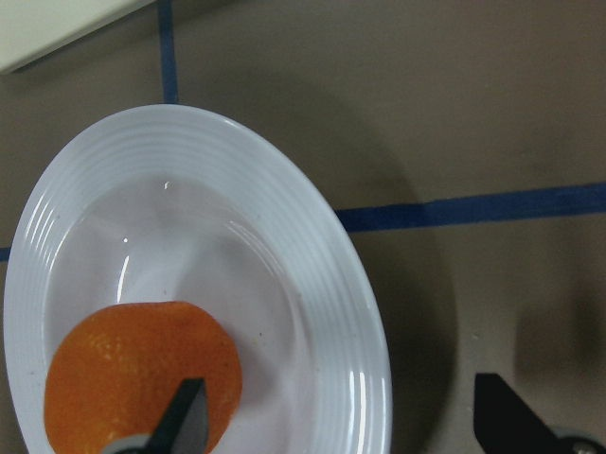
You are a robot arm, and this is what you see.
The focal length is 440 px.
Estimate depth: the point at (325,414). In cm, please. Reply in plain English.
From where the picture was taken, the point at (325,414) is about 16.4 cm away.
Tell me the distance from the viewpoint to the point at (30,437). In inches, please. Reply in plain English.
The distance from the camera to the point at (30,437) is 9.4 in.
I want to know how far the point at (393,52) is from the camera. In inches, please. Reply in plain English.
Along the camera's viewing axis, the point at (393,52) is 6.9 in out.
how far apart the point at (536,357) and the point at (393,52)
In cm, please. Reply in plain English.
The point at (536,357) and the point at (393,52) are 12.5 cm apart.
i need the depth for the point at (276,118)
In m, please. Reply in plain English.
The point at (276,118) lies at roughly 0.200 m from the camera.
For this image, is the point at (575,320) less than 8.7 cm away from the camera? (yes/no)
No
